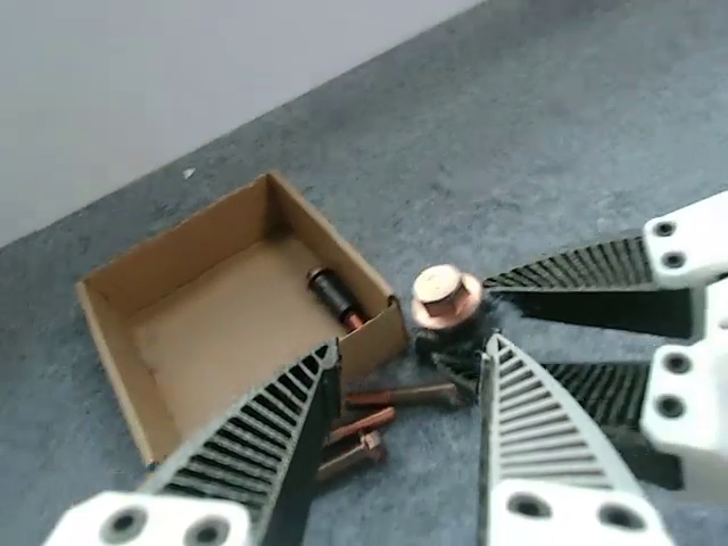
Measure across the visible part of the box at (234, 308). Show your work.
Actual size: about 15.7 cm
Edges: (103, 365), (359, 255)
Size in pixels = sqrt((359 - 103)^2 + (365 - 255)^2) = 279 px
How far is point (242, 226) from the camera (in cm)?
38.4
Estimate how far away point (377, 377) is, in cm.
30.8
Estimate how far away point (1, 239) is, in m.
0.456
